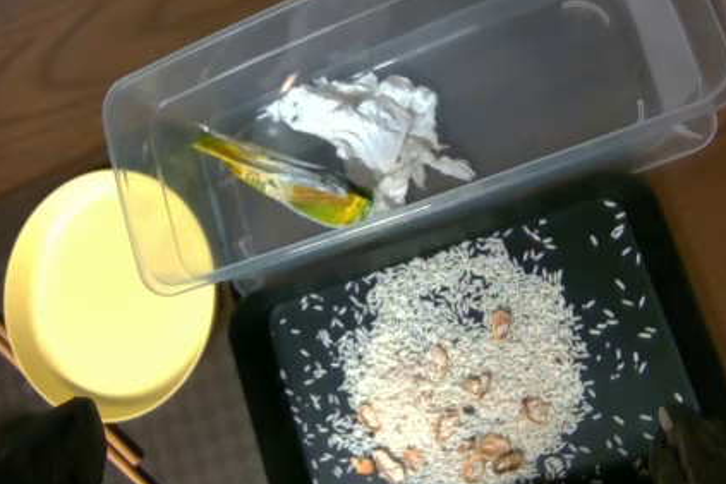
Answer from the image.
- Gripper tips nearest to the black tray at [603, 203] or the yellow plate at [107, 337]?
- Pretty sure it's the black tray.
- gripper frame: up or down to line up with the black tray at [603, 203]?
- In the gripper's own frame, the vertical direction toward the black tray at [603, 203] is down.
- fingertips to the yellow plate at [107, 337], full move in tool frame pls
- Go 20.5 cm left, 17.0 cm down and 28.7 cm forward.
